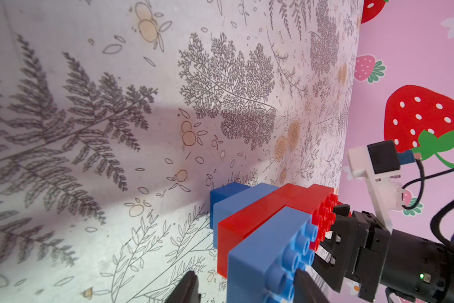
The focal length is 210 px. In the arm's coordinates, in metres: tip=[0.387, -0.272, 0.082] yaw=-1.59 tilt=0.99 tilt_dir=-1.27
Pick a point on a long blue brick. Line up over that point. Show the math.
Long blue brick: at (220, 193)
Going straight down, the gripper lands at: (249, 277)
Gap right in the image ≈ 0.047 m, ignoring height (the point only appears left of the landing spot because of the viewpoint)
Gap up in the image ≈ 0.012 m
Image right, in the arm's axes = (cos(yaw), sin(yaw)) = (cos(-1.59), sin(-1.59)) = (-0.019, -1.000)
Image up, in the arm's axes = (-sin(yaw), cos(yaw)) = (1.000, -0.019)
Move = gap right × image right + gap up × image up = 0.047 × (-0.019, -1.000) + 0.012 × (1.000, -0.019) = (0.011, -0.047) m
New position = tip + move = (0.387, -0.272) + (0.011, -0.047) = (0.398, -0.319) m
Length of the move = √(0.011² + (-0.047)²) = 0.048 m
Lined up before moving (within 0.02 m)? 0.048 ≥ 0.02, so no
